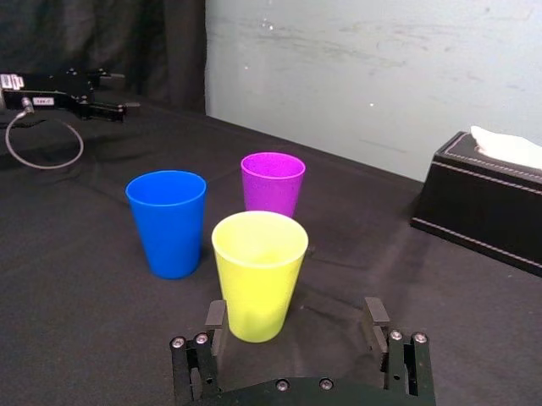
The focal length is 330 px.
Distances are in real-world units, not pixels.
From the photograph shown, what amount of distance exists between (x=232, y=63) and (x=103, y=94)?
0.378 m

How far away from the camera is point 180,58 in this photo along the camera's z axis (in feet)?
3.150

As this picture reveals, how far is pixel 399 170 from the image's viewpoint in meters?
0.802

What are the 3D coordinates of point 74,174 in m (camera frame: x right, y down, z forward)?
(-0.277, -0.047, 0.457)

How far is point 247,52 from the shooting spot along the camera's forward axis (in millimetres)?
959

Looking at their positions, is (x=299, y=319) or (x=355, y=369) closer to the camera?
(x=355, y=369)

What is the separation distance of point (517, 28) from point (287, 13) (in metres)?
0.504

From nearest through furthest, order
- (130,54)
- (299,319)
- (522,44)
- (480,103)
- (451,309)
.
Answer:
(299,319) < (451,309) < (522,44) < (480,103) < (130,54)

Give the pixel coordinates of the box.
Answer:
[487,212]

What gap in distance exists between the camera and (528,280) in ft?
1.102

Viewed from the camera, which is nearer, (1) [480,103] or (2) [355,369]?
(2) [355,369]

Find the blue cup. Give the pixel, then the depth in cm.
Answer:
(168, 222), 25.7 cm

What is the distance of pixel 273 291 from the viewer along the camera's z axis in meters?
0.212

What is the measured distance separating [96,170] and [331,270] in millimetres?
361

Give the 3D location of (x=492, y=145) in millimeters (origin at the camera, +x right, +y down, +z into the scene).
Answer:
(243, -70, 368)

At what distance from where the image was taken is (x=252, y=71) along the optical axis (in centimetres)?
96.9

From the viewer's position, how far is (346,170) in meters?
0.542

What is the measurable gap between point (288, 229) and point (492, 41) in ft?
2.040

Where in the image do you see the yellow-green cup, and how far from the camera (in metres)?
(258, 274), 0.199 metres

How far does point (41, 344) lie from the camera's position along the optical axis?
0.232 meters
